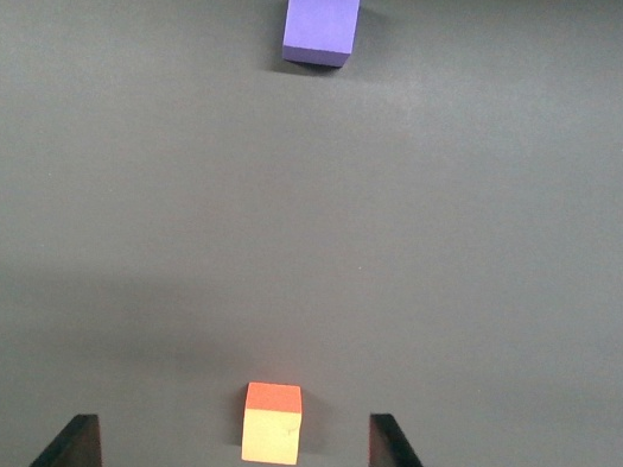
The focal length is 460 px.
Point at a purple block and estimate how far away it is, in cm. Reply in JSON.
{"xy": [323, 23], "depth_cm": 40.0}
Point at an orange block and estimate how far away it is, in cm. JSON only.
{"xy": [273, 423], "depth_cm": 48.1}
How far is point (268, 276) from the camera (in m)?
0.51
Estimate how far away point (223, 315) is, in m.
0.52
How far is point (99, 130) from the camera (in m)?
0.49
